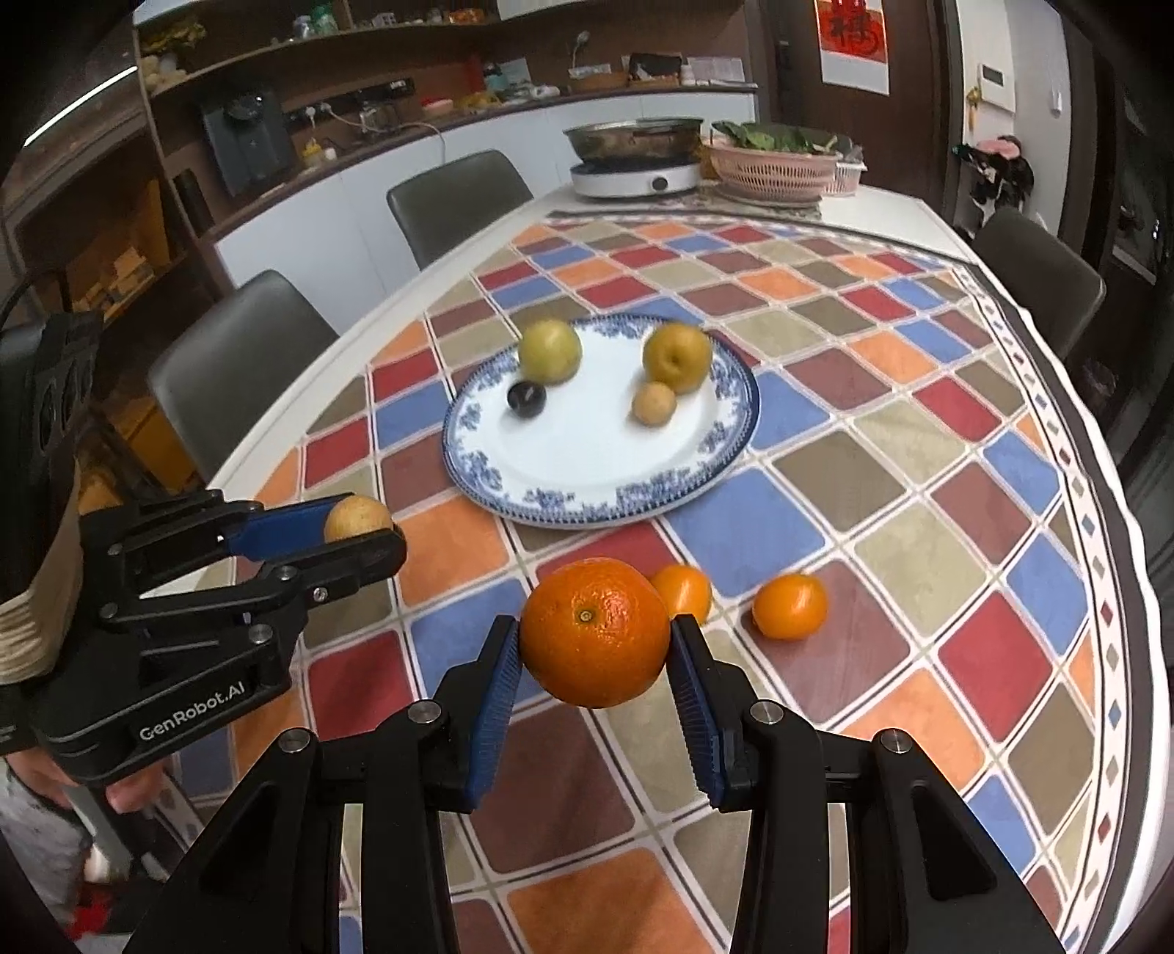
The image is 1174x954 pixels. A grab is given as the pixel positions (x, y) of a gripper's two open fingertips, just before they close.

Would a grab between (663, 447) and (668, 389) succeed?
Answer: No

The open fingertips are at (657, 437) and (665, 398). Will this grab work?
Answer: No

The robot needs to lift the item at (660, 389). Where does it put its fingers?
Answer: [[622, 411], [688, 420]]

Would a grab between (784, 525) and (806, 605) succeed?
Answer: No

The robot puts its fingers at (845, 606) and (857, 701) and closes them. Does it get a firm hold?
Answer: No

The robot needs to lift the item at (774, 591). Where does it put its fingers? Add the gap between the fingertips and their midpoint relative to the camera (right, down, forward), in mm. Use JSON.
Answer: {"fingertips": [[777, 572], [792, 664]], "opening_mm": 48, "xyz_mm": [89, 52, 194]}

